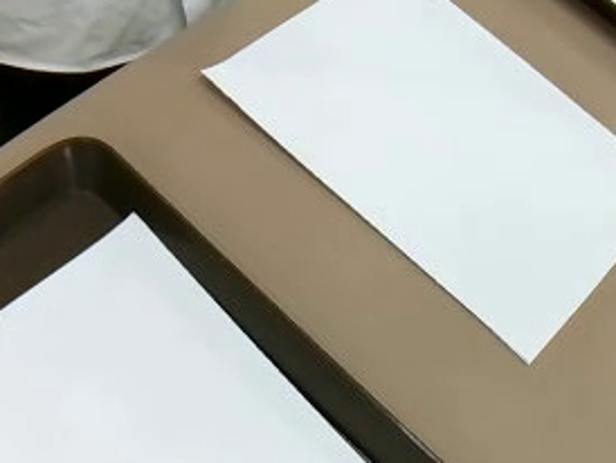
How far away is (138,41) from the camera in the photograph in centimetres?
71.8

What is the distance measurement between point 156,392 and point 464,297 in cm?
20.1

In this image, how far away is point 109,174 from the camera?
487mm

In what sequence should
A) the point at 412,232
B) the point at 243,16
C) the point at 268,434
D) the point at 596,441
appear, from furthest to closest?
the point at 243,16, the point at 412,232, the point at 596,441, the point at 268,434

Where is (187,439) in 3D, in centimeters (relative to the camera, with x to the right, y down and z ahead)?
(-6.6, 11.2, 42.7)

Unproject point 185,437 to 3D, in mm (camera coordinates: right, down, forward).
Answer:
(-67, 111, 428)

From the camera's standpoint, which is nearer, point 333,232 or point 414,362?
point 414,362

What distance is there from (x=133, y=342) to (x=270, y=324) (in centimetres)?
7.8

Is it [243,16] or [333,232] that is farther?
[243,16]

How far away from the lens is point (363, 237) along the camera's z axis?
516 millimetres

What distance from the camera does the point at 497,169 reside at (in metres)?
0.566

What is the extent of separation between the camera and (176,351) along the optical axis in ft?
1.481

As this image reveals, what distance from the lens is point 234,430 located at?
434 millimetres

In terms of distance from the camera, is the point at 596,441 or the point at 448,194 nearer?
the point at 596,441

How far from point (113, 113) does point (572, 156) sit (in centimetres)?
33.2

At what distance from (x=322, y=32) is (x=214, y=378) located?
28.6 cm

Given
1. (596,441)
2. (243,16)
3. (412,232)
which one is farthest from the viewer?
(243,16)

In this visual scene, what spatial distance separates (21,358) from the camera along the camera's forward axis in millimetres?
433

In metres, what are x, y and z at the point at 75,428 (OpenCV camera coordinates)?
(-0.126, 0.105, 0.418)

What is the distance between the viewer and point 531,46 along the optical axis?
0.639 m

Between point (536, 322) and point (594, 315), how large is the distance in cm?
4.5

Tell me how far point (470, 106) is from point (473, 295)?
157mm

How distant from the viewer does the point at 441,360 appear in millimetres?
482
